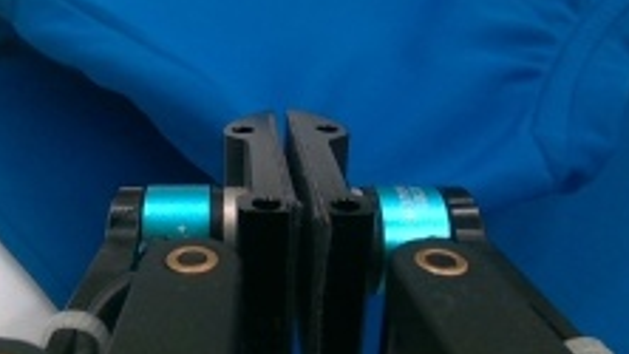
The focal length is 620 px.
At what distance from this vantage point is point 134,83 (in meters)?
0.15

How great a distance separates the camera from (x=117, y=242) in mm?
84

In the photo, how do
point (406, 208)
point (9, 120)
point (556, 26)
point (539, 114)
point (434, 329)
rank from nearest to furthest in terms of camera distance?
point (434, 329) → point (406, 208) → point (9, 120) → point (539, 114) → point (556, 26)

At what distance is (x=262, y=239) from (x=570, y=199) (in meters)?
0.16

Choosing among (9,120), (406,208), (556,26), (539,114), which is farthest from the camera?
(556,26)

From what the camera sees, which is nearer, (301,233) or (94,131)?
(301,233)

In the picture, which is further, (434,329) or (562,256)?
(562,256)

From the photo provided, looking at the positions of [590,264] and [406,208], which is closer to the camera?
[406,208]

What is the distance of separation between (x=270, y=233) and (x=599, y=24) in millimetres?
186

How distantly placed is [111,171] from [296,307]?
101mm

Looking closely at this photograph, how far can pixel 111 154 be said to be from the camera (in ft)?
0.58

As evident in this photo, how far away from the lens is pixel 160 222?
0.286 feet

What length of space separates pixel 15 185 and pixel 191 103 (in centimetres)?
5.7

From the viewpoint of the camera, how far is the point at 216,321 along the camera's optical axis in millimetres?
64

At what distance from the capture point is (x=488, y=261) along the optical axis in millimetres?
79

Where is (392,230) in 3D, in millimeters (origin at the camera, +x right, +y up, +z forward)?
(10, -7, 89)

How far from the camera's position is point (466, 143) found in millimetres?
193

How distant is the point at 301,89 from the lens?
0.637 ft

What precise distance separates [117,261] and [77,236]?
8.8cm

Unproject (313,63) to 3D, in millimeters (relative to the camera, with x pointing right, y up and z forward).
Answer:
(-1, 37, 200)

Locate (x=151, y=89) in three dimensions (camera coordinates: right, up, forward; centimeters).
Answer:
(-4.2, 2.3, 15.4)

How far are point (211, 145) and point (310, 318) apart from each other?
0.08 m

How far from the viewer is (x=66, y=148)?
6.80 inches
